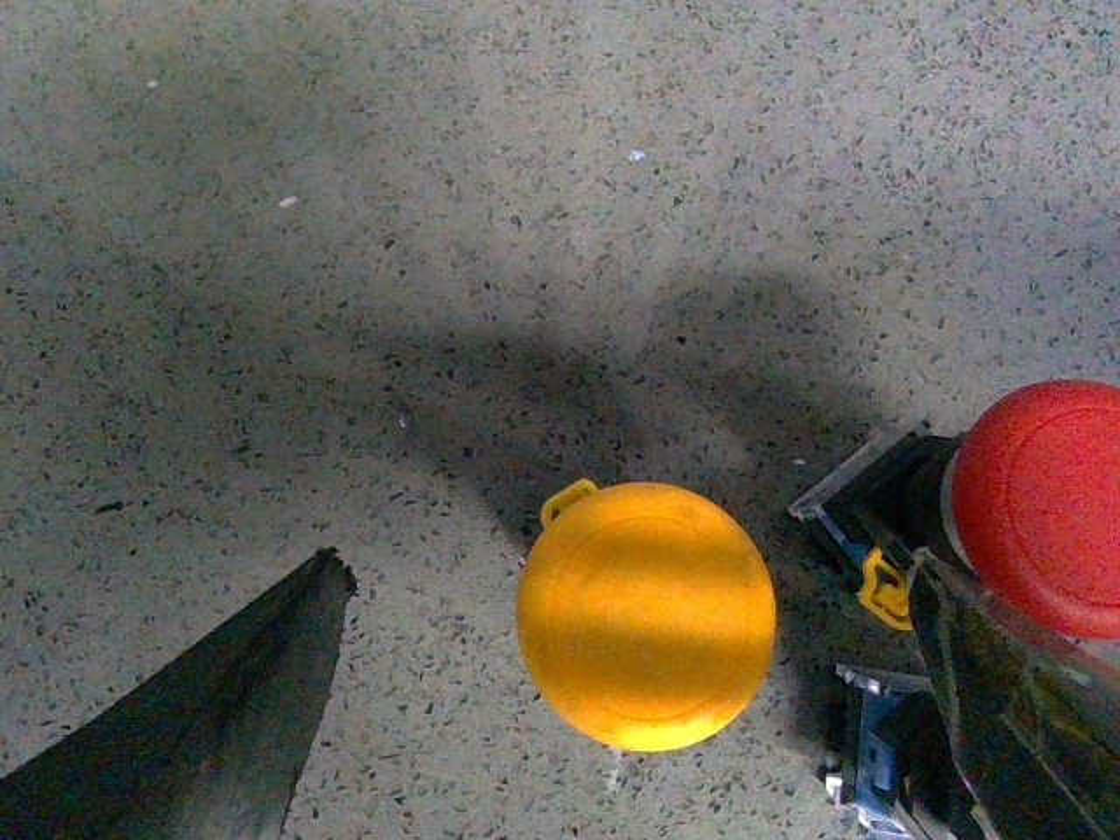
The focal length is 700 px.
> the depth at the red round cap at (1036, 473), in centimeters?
10.1 cm
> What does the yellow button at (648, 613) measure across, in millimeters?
38 mm
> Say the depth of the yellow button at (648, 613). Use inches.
3.9 in
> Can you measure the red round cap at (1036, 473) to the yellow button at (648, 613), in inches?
2.4 in
